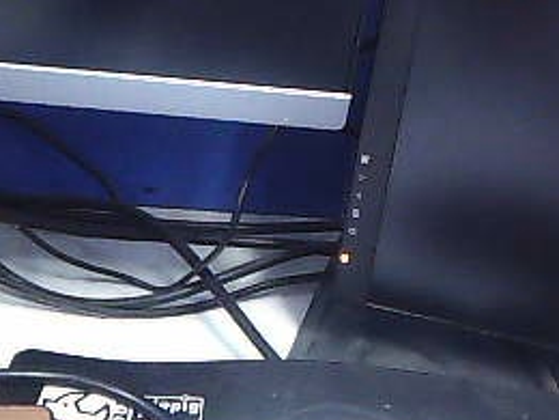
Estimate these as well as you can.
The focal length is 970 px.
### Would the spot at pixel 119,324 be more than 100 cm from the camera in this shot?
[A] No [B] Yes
A

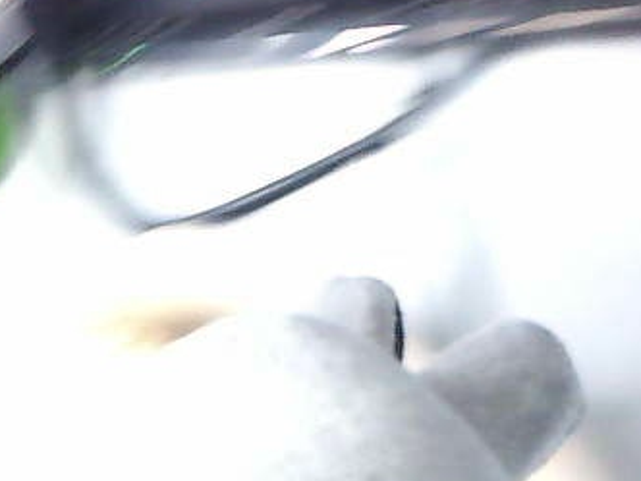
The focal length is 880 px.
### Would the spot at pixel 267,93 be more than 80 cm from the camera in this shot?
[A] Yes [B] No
B

